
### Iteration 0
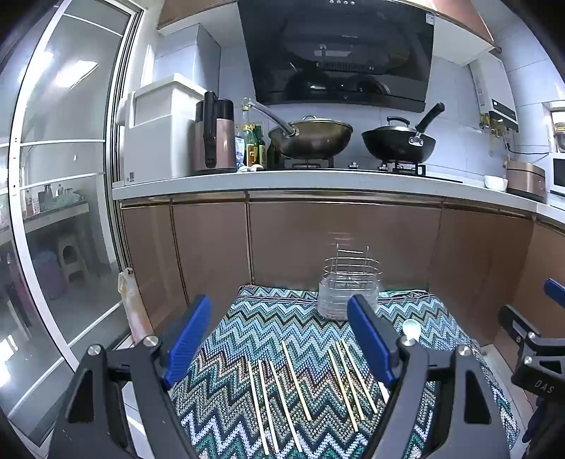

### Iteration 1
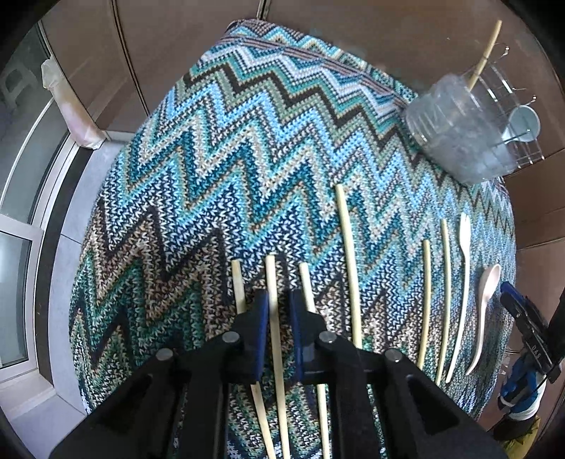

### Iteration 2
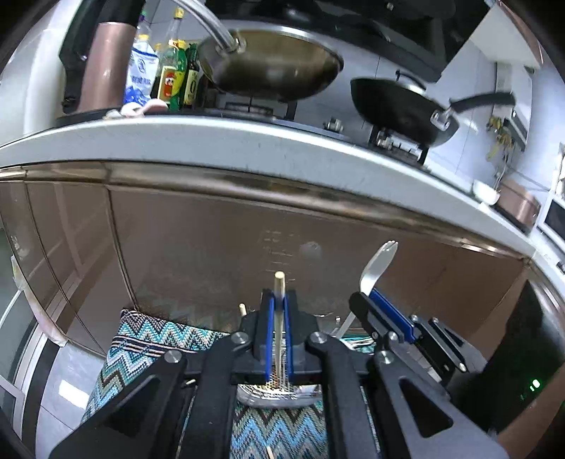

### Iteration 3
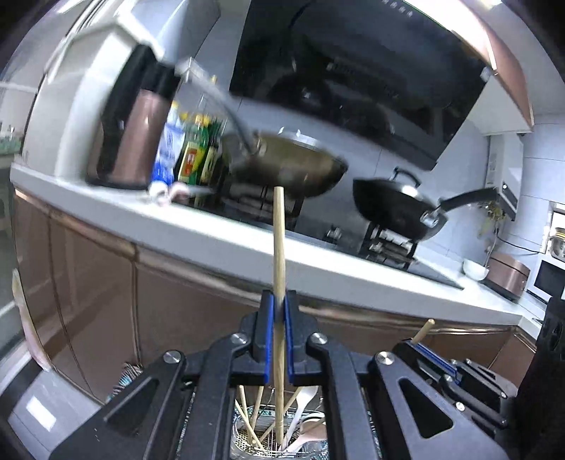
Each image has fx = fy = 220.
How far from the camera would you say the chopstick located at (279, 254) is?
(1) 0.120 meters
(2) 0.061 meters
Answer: 1
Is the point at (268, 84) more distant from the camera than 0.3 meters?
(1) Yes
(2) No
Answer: 1
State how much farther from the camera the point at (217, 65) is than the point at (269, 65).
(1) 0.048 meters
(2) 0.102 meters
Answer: 2
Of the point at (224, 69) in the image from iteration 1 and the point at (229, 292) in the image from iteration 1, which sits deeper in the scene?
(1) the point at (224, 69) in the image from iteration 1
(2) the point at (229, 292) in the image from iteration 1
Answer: 1
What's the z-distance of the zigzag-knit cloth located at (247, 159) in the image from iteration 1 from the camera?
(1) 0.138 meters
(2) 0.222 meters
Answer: 1
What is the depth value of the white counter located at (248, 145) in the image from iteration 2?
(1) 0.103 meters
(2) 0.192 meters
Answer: 2
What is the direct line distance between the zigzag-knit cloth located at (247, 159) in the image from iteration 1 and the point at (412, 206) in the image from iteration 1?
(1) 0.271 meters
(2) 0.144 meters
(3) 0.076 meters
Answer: 2
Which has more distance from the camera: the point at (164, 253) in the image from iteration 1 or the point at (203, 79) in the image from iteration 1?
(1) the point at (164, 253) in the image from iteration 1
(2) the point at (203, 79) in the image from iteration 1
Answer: 2
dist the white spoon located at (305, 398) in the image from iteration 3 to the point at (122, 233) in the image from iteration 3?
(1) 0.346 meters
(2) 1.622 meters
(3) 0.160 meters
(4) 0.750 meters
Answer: 1
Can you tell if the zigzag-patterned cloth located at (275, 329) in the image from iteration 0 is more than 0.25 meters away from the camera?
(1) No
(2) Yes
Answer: 2
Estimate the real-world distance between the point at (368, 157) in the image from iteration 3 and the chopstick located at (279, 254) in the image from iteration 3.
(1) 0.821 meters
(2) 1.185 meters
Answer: 1
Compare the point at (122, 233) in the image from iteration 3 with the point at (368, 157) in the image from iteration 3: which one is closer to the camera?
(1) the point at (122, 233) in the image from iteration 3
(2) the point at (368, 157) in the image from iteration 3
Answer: 1
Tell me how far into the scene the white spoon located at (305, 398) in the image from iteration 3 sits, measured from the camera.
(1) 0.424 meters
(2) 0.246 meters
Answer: 2
